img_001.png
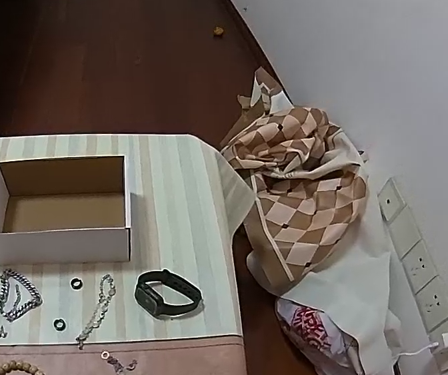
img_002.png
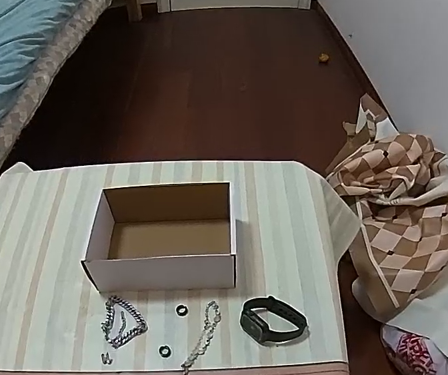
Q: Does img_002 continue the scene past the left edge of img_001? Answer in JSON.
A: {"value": "yes"}
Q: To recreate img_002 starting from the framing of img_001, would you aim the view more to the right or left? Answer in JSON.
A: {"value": "left"}
